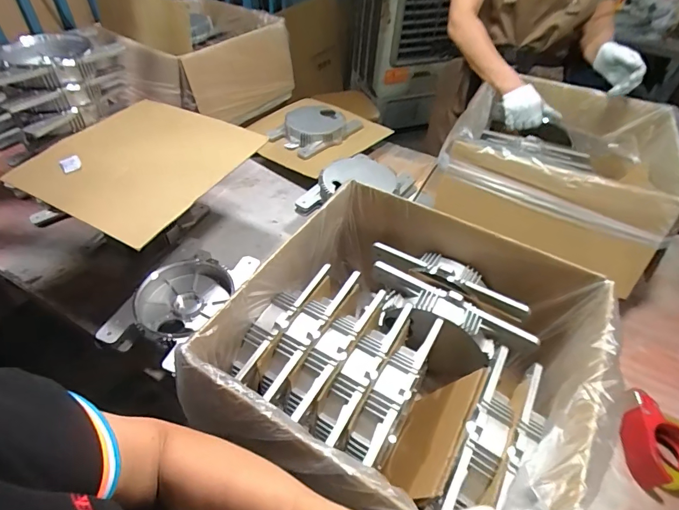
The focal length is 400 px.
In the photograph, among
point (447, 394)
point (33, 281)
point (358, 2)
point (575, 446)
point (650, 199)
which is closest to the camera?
point (575, 446)

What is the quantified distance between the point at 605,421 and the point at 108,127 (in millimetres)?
981

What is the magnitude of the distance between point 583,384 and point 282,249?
1.341 feet

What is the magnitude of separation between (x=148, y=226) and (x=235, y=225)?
0.385 metres

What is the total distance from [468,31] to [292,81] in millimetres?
585

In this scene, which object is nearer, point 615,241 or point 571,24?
point 615,241

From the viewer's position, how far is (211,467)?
0.300m

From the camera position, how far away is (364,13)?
224.8 cm

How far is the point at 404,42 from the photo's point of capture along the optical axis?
2.291 meters

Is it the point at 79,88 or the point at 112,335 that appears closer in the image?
the point at 112,335

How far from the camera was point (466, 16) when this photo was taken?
1.044m

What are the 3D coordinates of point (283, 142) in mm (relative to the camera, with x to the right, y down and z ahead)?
(-173, -338, 1197)

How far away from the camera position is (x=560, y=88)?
1.078 meters

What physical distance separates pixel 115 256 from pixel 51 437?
30.73 inches

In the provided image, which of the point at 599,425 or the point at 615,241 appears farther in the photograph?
the point at 615,241

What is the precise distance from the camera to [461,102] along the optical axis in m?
1.204

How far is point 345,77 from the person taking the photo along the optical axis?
2550mm

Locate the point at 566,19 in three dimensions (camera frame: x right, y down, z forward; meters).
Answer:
(0.568, -0.593, 1.032)

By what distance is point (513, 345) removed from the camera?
62.9cm

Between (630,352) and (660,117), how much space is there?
57.3 cm

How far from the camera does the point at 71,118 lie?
808mm

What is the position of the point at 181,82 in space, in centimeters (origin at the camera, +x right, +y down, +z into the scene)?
(-41.9, -45.5, 103.3)

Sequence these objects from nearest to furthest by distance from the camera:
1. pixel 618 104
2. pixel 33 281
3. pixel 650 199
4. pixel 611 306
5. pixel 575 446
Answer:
1. pixel 575 446
2. pixel 611 306
3. pixel 650 199
4. pixel 33 281
5. pixel 618 104
